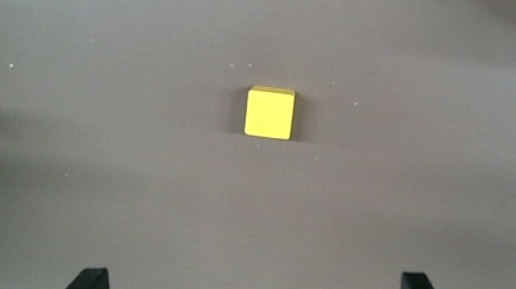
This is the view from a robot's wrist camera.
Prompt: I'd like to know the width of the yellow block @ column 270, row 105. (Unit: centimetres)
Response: Roughly 4.9 cm.

